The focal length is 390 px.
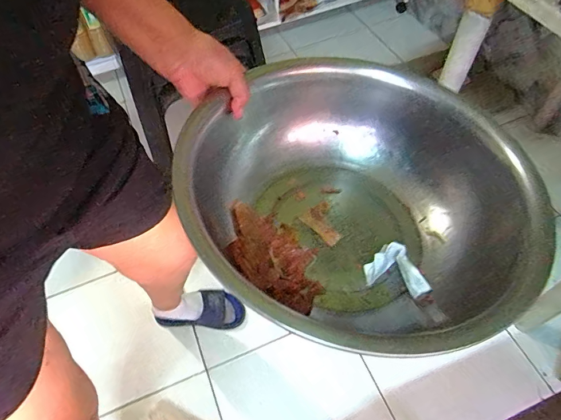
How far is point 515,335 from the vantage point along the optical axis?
1.056 meters

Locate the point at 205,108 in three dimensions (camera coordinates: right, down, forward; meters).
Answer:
(-0.086, -0.117, 0.444)

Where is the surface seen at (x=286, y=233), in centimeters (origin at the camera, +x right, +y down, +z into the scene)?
(0.7, 3.0, 49.0)

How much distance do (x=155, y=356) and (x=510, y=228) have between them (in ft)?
3.049

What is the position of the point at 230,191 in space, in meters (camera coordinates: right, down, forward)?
(-0.062, -0.023, 0.483)

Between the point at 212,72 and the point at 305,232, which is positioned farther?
the point at 305,232

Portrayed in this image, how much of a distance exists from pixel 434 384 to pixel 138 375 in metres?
0.762

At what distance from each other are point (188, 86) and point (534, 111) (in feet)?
5.147

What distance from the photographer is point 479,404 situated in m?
0.989

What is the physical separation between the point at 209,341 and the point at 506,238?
0.837m

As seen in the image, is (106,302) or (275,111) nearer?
(275,111)

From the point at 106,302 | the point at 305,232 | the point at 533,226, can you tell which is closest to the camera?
the point at 533,226

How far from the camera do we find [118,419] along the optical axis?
3.122 feet

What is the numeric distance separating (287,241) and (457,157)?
0.238 metres

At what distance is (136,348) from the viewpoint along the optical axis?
104.7 centimetres

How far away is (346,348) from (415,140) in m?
0.329

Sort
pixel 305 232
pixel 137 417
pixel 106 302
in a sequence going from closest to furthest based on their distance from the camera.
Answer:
pixel 305 232 → pixel 137 417 → pixel 106 302

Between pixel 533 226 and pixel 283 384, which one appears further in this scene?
pixel 283 384

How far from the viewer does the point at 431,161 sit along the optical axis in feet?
1.700

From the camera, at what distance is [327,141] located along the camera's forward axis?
56.1 centimetres

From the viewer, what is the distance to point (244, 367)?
3.380 feet

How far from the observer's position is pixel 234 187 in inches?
19.01

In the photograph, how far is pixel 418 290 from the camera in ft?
1.445
